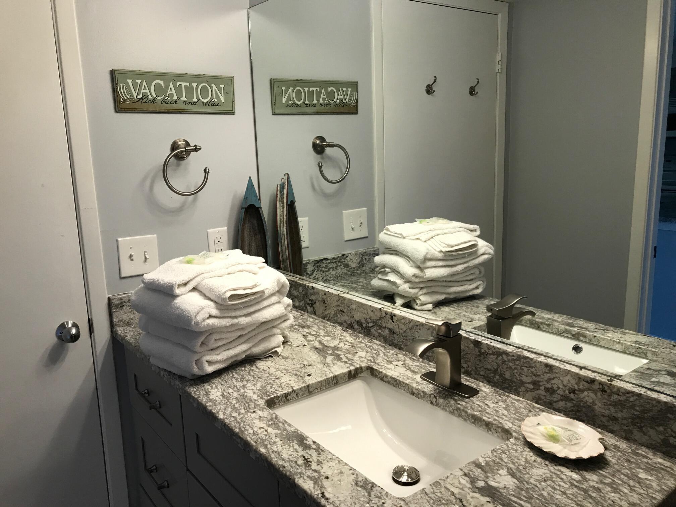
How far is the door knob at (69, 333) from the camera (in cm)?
164.7
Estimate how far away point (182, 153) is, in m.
1.73
